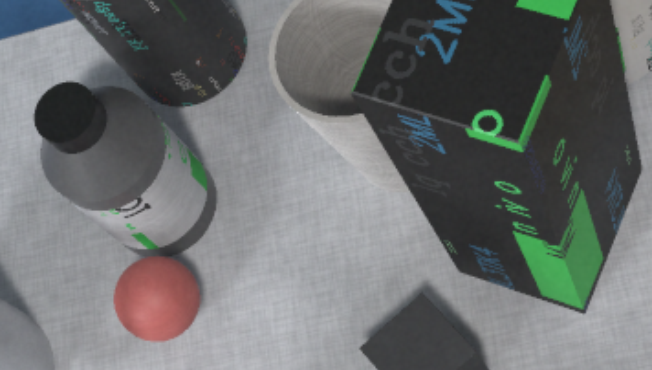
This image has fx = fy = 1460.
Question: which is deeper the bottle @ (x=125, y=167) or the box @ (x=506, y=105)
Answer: bottle

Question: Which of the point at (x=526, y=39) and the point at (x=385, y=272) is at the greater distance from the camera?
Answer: point at (x=385, y=272)

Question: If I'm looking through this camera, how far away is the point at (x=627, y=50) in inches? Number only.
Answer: 27.1

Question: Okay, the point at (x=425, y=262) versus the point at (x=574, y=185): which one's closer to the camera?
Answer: point at (x=574, y=185)

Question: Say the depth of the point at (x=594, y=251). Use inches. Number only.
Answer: 26.2

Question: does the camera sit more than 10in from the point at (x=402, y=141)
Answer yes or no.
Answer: Yes

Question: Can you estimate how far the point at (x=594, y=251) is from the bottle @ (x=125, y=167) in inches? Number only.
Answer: 8.6

